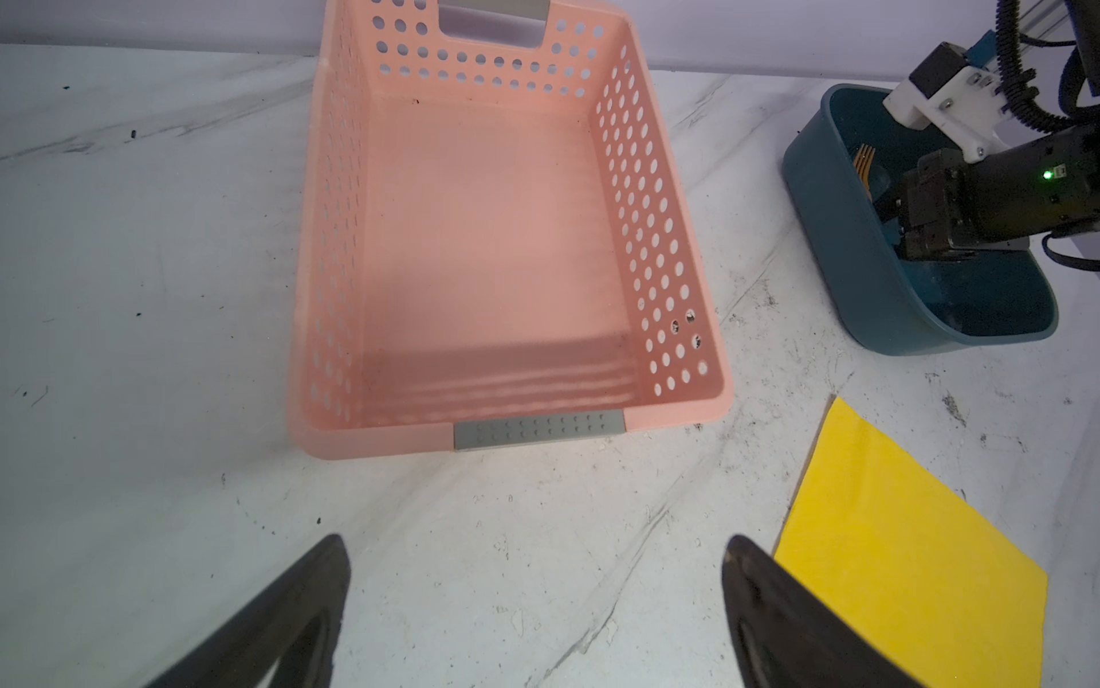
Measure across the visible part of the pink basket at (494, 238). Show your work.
Physical size ≈ 21.1 cm
Opposite edges: (302, 229), (692, 229)
Size in the image = 692 - 302 = 390 px
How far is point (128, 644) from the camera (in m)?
0.181
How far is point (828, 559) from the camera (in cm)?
26.7
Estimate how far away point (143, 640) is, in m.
0.183
